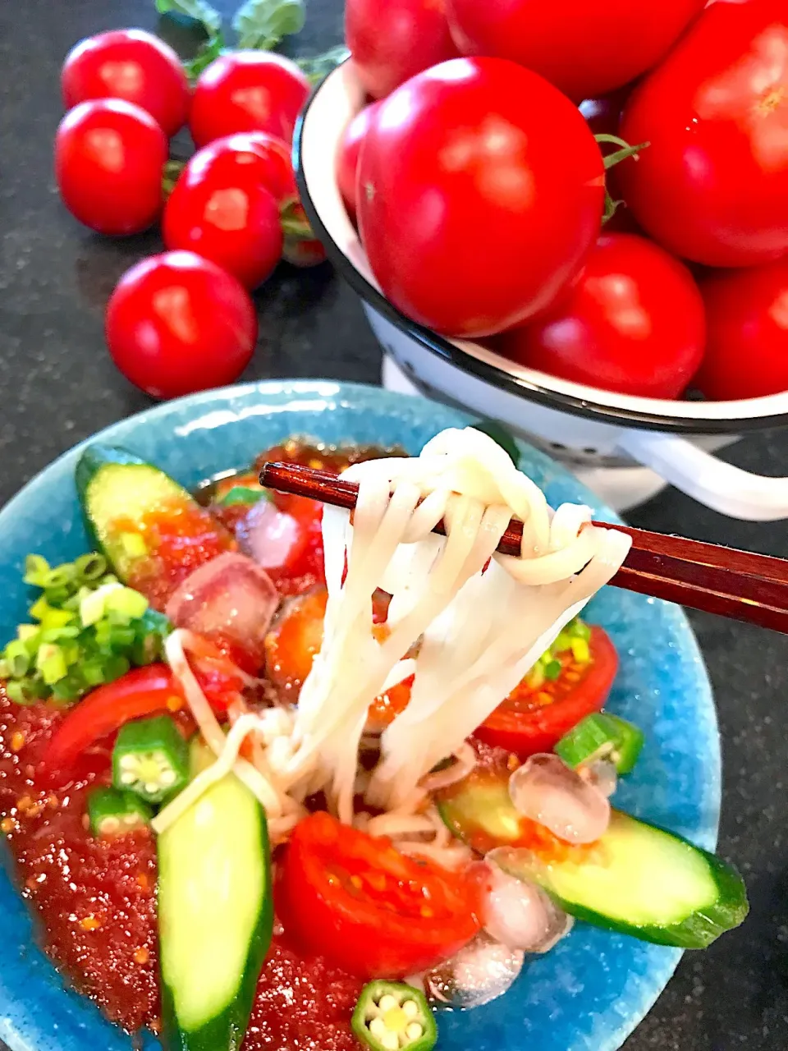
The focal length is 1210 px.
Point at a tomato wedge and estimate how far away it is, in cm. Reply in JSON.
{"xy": [371, 901], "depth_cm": 30.7}
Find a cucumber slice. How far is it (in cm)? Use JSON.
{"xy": [604, 868], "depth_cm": 31.8}
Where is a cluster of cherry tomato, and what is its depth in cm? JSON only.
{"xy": [203, 206], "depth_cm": 43.2}
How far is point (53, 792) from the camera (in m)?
0.322
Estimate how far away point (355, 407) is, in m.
0.381
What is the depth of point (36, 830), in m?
0.315
